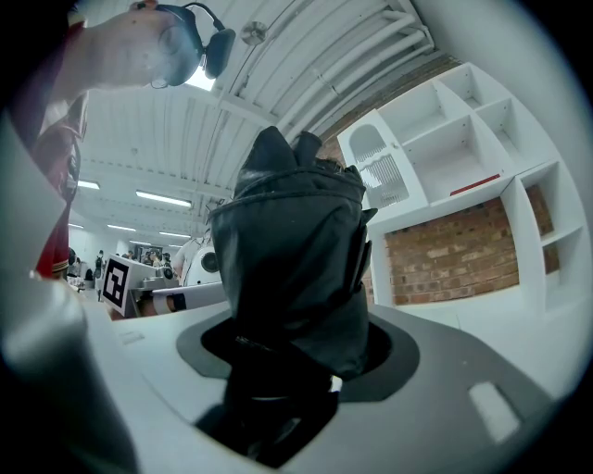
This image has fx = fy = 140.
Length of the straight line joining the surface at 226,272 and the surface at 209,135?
About 246.8 centimeters.
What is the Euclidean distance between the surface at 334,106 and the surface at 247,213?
About 168.9 centimeters.
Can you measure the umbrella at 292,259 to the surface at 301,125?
About 172.2 centimeters.
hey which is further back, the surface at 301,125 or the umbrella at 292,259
The surface at 301,125.
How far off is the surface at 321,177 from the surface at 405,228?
About 92.5 centimeters.
